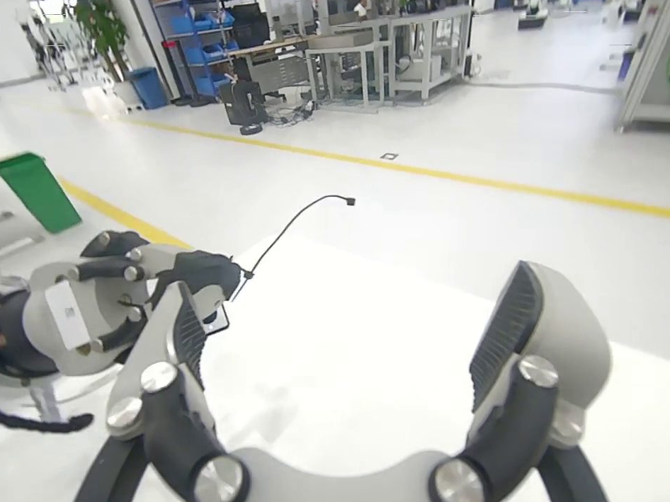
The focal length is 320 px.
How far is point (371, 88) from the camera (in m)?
3.79
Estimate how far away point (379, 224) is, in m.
1.84
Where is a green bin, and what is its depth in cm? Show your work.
Position in the image: (36, 192)
Opposite edges: (22, 203), (53, 176)
Apparent size = sqrt((53 - 22)^2 + (203 - 176)^2) = 41 px
Real size ≈ 24.0 cm
Depth = focal length * real size / apparent size = 320 * 24.0 / 41 = 187.3 cm
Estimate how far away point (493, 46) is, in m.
4.96
